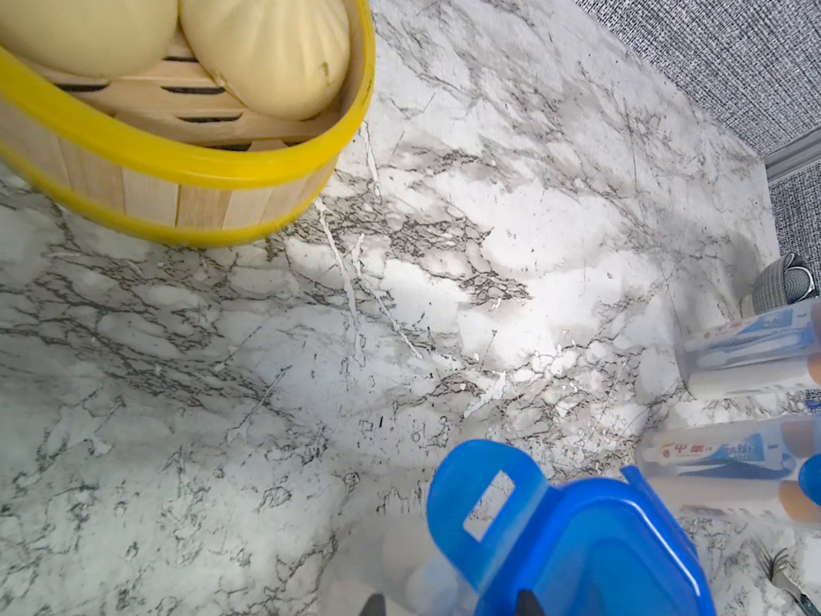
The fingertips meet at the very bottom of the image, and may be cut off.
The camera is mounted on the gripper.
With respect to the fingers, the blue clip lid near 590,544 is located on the right.
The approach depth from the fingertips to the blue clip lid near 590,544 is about 0.018m.
